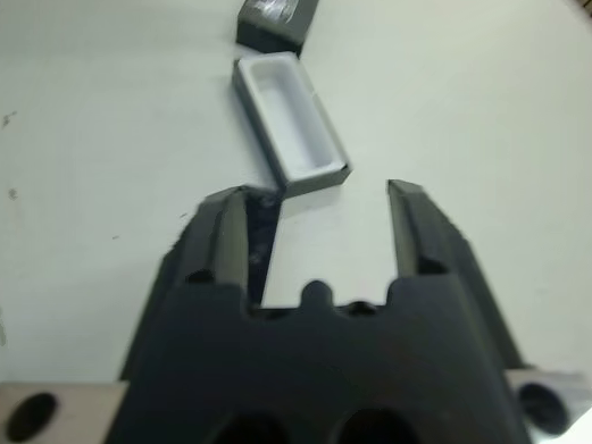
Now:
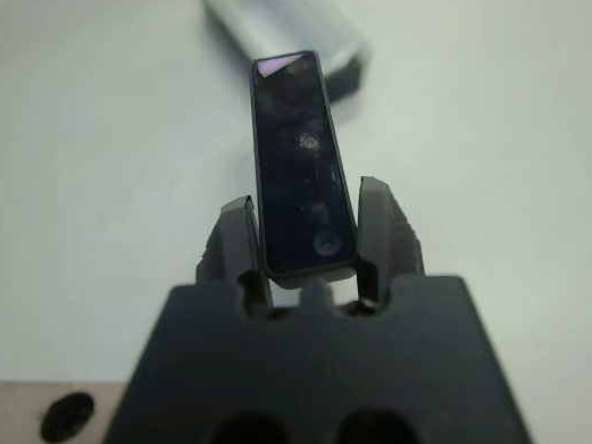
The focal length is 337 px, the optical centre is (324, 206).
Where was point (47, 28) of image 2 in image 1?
[82, 37]
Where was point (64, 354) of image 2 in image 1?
[72, 342]
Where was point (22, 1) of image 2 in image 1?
out of view
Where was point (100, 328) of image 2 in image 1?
[105, 326]
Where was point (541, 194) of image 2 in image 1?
hidden
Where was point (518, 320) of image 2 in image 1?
hidden
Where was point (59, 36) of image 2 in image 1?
[94, 50]
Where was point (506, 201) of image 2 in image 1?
hidden
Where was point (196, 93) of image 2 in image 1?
[209, 146]
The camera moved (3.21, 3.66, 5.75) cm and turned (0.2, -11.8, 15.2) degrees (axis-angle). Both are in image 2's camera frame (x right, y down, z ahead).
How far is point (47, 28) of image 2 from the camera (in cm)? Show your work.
In image 1: (82, 37)
Lens distortion: small
With the camera's turn undone = (82, 37) rotated by (-0.2, 11.8, -15.2) degrees = (145, 111)
Disparity in x = 145 - 47 = 98 px
Pixels from centre = 145 - 324 = -179 px
Depth = (focal length × move right - pixels from centre × move ahead) / disparity = (337 × 3.21 - (-179) × 5.75) / 98 = (1081.77 - (-1029.25)) / 98 = 2111.02 / 98 = 21.5 cm
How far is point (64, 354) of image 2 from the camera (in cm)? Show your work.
In image 1: (72, 342)
Lens distortion: small
With the camera's turn undone = (72, 342) rotated by (-0.2, 11.8, -15.2) degrees = (204, 375)
Disparity in x = 204 - 64 = 140 px
Pixels from centre = 204 - 324 = -120 px
Depth = (focal length × move right - pixels from centre × move ahead) / disparity = (337 × 3.21 - (-120) × 5.75) / 140 = (1081.77 - (-690)) / 140 = 1771.77 / 140 = 12.7 cm
